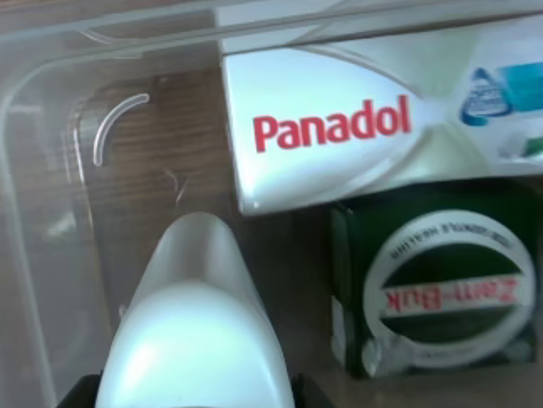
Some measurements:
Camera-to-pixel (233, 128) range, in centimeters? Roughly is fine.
17 cm
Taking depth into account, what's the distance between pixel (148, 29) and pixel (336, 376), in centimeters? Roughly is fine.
15 cm
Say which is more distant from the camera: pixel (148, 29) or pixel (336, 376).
Pixel (336, 376)
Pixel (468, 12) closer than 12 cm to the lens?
No
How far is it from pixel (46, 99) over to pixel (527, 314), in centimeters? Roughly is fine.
18 cm
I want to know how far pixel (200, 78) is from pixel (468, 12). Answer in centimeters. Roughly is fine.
9 cm
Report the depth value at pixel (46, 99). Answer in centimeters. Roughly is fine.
19 cm
